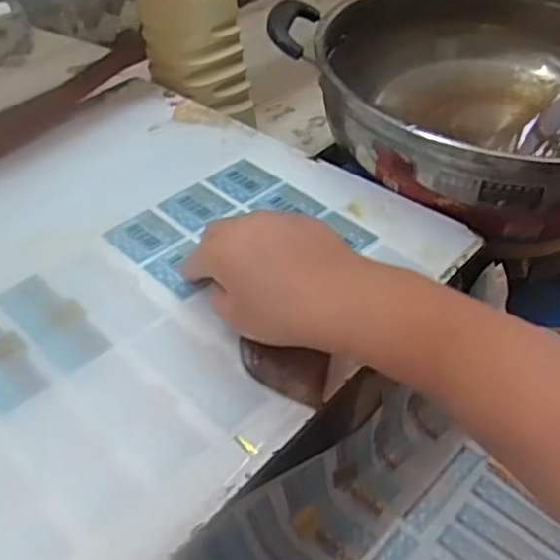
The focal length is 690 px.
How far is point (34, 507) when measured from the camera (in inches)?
14.53

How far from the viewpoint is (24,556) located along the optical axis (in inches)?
13.73

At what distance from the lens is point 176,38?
67.5cm

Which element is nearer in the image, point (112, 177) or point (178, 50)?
point (112, 177)

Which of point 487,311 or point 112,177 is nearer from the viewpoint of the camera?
point 487,311

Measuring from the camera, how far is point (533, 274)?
0.61 meters

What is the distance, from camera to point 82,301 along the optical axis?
18.52 inches

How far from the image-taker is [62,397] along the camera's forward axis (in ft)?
1.37

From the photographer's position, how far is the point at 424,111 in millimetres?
643

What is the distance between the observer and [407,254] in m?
0.49

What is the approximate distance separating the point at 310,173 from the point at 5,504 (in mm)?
335

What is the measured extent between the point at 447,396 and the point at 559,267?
1.200ft

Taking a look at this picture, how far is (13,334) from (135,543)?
17.7 cm

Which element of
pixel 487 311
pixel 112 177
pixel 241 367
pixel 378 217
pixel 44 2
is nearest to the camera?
pixel 487 311

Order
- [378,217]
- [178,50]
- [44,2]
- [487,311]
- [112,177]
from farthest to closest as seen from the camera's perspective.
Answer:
[44,2]
[178,50]
[112,177]
[378,217]
[487,311]

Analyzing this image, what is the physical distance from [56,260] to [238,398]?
18.8cm

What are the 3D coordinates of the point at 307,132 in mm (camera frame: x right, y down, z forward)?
(32, -167, 789)

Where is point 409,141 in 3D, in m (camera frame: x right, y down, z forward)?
(0.095, -0.101, 0.500)

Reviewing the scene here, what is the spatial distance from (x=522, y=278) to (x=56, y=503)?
16.55 inches

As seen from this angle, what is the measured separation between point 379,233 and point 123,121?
0.27 meters

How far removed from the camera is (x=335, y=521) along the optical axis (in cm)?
47.7

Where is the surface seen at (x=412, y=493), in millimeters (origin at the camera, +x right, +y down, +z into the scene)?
(98, 157, 494)
